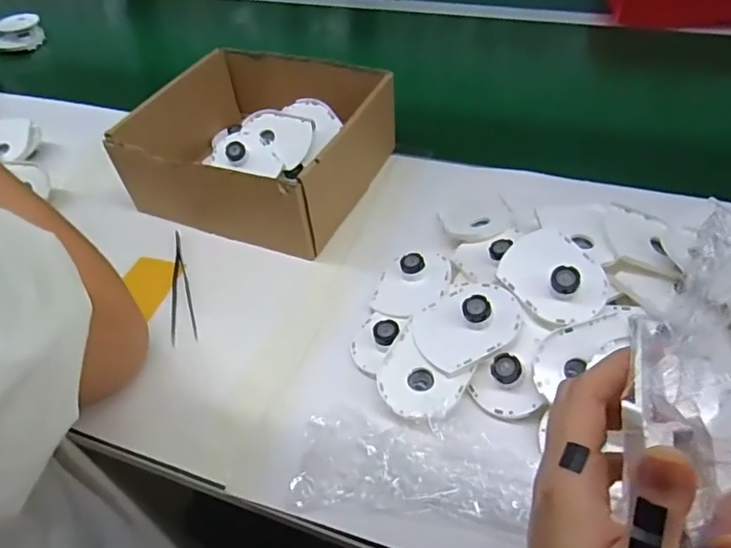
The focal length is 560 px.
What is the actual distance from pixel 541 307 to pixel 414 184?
0.714ft

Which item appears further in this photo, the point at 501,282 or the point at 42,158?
the point at 42,158

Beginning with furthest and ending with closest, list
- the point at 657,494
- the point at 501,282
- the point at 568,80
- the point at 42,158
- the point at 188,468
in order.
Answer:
the point at 568,80 → the point at 42,158 → the point at 501,282 → the point at 188,468 → the point at 657,494

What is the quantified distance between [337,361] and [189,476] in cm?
12.7

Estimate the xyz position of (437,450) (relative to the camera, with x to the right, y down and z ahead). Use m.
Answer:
(0.046, 0.112, 0.352)

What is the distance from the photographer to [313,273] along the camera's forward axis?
485 millimetres

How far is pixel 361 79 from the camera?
0.56 metres

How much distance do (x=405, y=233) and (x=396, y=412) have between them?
188 millimetres

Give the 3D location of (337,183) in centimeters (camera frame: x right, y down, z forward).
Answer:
(-2.5, -8.0, 49.0)

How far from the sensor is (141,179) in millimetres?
518

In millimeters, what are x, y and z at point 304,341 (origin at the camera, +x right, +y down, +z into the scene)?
(-48, 53, 436)

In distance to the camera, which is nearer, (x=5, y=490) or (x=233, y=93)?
(x=5, y=490)

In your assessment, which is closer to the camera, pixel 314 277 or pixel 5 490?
pixel 5 490

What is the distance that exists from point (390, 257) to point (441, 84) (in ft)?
6.49

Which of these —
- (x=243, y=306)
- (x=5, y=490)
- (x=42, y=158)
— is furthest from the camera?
(x=42, y=158)

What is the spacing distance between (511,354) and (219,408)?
0.688 ft

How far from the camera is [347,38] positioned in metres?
2.55

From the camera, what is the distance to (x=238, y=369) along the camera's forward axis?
0.42 m

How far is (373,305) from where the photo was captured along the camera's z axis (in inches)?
17.56

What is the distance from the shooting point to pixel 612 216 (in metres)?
0.44

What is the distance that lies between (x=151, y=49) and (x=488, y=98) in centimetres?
161.9

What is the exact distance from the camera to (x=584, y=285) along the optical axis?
0.40m

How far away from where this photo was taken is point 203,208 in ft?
1.68
